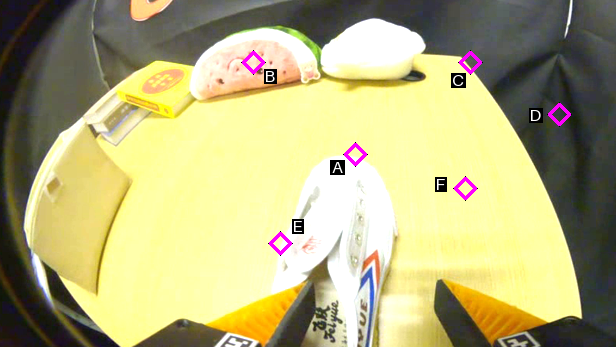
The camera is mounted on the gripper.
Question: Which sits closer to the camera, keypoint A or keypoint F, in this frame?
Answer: keypoint F

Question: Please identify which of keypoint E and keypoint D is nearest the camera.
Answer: keypoint E

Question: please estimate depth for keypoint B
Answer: around 44.4 cm

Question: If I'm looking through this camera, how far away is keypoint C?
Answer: around 57.6 cm

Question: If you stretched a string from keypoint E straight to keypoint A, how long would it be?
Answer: around 14.9 cm

